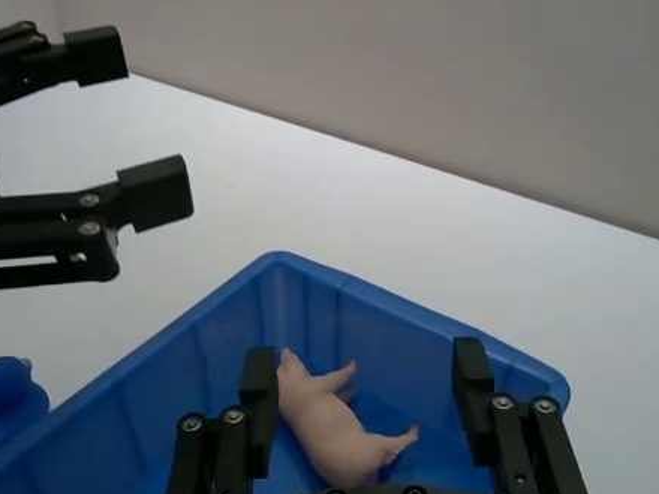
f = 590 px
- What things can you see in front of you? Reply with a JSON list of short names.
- ["pink toy pig", "blue bin", "black gripper fingers", "blue object at the left edge", "white table", "wall"]
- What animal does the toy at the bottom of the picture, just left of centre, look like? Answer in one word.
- Pig
- Need depth of point (358, 412) from the camera. (Unit: m)
- 0.340 metres
- Which one's further back, point (187, 461) or the pig at (327, 422)?
- the pig at (327, 422)
- Is distance camera to point (93, 333) smaller than 0.3 metres? (Y/N)
- N
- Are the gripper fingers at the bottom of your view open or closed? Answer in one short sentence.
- The gripper fingers at the bottom are open.
- Camera distance of point (126, 413), in m?
- 0.280 metres
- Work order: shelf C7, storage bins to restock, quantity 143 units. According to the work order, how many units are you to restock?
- The work order calls for 143 units.
